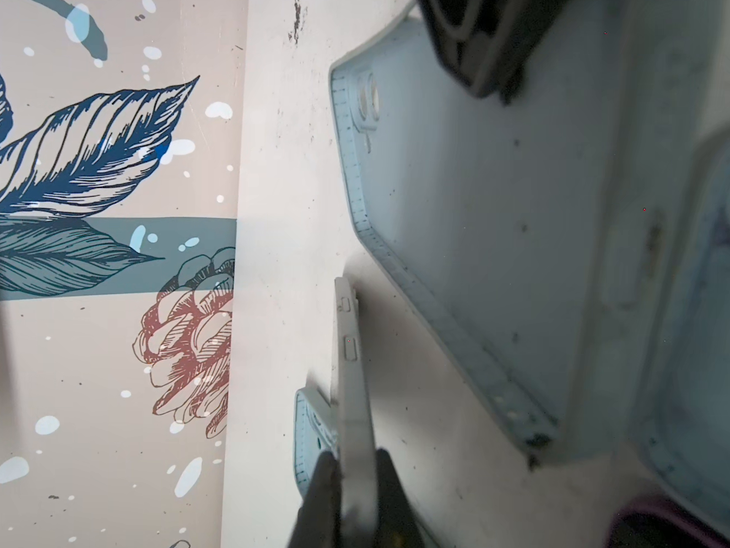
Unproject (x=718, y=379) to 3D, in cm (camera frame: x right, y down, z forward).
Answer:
(7.3, 2.0, 8.1)

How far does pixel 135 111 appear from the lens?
360mm

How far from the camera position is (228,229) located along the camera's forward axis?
44.4cm

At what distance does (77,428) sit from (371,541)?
1.737ft

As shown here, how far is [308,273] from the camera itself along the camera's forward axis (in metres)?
0.260

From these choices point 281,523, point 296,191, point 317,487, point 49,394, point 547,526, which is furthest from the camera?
point 49,394

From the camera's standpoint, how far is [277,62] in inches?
11.59

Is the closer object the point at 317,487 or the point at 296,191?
the point at 317,487

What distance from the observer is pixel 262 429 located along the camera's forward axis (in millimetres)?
372

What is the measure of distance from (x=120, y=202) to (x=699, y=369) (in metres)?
0.456

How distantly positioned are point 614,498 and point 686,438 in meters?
0.026

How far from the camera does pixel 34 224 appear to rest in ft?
1.165

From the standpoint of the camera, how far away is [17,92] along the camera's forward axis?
31.4 centimetres

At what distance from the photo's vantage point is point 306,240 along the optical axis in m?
0.262

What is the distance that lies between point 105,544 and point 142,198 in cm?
45.9

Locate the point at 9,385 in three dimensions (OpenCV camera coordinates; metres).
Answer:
(-0.386, 0.111, 0.396)

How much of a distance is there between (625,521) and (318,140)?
0.717 ft

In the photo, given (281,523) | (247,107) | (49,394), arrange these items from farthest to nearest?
(49,394)
(247,107)
(281,523)

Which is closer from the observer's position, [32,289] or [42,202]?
[42,202]

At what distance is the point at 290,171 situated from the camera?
282 mm

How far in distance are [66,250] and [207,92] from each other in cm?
21.3

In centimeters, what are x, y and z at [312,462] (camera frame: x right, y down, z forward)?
(-3.7, 12.1, 26.3)

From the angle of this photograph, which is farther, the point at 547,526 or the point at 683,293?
the point at 547,526
